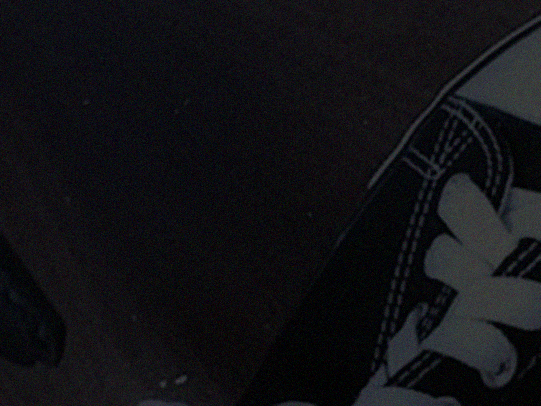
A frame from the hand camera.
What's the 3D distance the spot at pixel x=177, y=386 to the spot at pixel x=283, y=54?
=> 12.8 cm
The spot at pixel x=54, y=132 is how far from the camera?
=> 30.7 cm
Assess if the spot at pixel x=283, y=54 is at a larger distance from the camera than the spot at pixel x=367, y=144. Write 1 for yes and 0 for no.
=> 1
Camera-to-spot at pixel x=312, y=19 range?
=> 26.3 cm
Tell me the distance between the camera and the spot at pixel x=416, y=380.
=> 12.8 cm
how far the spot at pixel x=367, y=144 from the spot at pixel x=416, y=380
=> 11.2 cm
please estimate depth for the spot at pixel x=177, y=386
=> 22.1 cm
